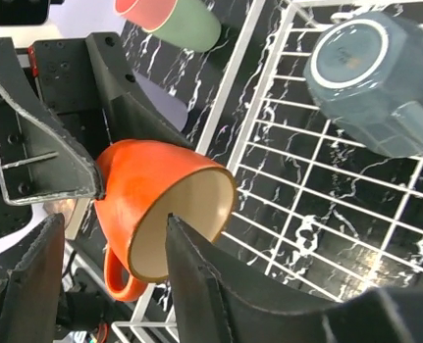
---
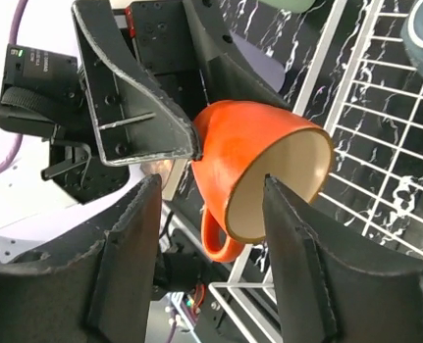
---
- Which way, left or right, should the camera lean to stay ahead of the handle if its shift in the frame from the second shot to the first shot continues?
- Left.
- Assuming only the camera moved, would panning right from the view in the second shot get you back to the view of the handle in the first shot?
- Yes.
